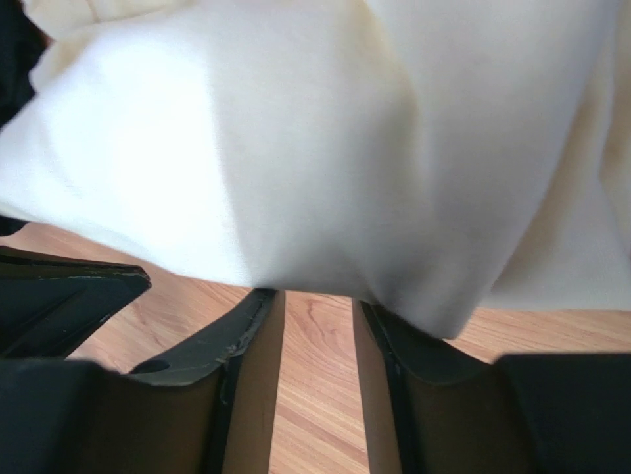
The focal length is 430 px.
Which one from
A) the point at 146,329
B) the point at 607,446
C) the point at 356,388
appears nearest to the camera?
the point at 607,446

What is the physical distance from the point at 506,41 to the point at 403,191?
0.148ft

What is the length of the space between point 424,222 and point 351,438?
19.1 centimetres

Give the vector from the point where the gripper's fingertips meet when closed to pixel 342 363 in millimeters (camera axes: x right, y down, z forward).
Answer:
(15, 52, 81)

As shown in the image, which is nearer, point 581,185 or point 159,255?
point 581,185

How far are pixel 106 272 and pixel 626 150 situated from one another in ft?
0.823

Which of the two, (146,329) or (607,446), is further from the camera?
(146,329)

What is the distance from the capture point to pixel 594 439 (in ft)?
0.099

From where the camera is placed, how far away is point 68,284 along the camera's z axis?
9.14 inches

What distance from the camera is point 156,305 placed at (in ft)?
1.112

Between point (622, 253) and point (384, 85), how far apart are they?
8.2 centimetres

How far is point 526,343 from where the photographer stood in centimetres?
16.0

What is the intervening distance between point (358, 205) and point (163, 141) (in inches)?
2.81

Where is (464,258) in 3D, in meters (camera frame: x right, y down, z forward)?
(0.041, 0.006, 0.117)

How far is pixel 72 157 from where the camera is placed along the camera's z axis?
0.162m

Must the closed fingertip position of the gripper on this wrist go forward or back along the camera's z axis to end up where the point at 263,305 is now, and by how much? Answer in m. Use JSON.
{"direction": "back", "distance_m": 0.035}

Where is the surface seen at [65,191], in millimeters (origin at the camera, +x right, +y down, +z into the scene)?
(-99, -18, 167)

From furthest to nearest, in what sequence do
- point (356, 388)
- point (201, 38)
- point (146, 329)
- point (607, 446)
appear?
point (146, 329) → point (356, 388) → point (201, 38) → point (607, 446)

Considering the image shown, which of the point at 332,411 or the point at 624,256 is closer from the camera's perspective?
the point at 624,256

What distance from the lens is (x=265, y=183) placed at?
0.129 m

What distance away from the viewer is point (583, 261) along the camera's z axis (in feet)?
0.401

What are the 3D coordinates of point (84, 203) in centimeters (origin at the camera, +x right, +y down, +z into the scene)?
(-9.0, -1.3, 16.5)

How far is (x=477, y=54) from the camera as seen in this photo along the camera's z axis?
0.108m

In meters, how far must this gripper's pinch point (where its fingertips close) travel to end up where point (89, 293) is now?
0.159

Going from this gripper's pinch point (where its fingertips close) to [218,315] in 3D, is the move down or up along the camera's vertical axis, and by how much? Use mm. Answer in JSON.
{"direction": "down", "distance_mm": 36}

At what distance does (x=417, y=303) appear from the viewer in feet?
0.405
